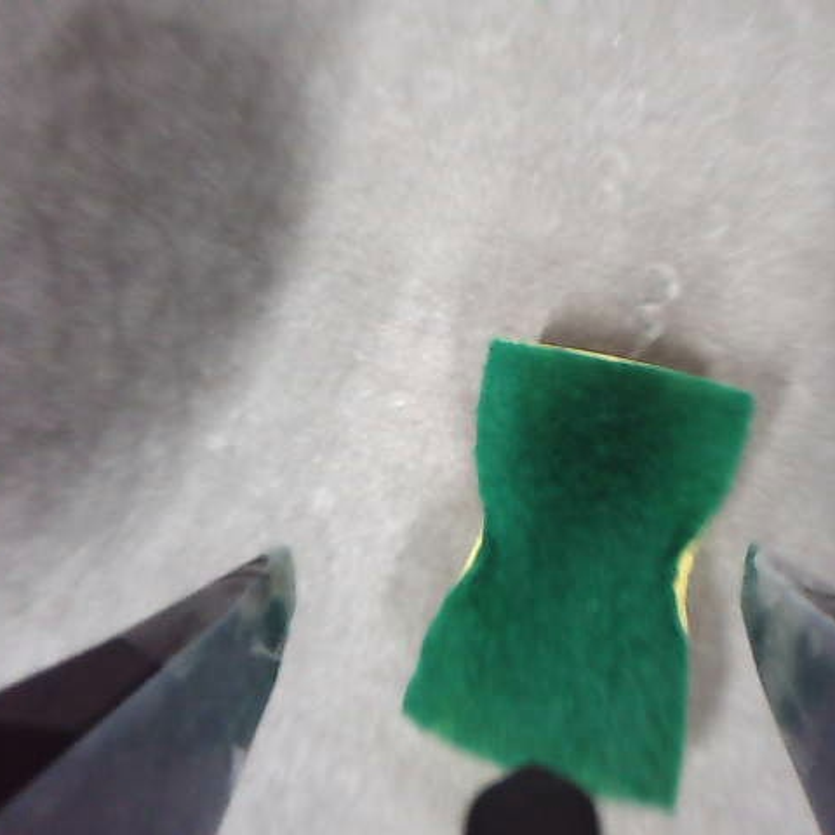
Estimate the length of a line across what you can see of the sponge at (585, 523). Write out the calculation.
Physical span ~ 9.7 cm
Edge pixels: (537, 762), (619, 360)
Apparent span = sqrt((619 - 537)**2 + (762 - 360)**2) = 410 px
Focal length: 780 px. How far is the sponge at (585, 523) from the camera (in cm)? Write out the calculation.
Depth = focal length * physical span / apparent span = 780 * 9.7 / 410 = 18.5 cm
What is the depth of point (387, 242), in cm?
24.3
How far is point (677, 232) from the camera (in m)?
0.229
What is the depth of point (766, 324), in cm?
22.1
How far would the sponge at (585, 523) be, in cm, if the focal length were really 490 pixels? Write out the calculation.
Depth = focal length * physical span / apparent span = 490 * 9.7 / 410 = 11.6 cm
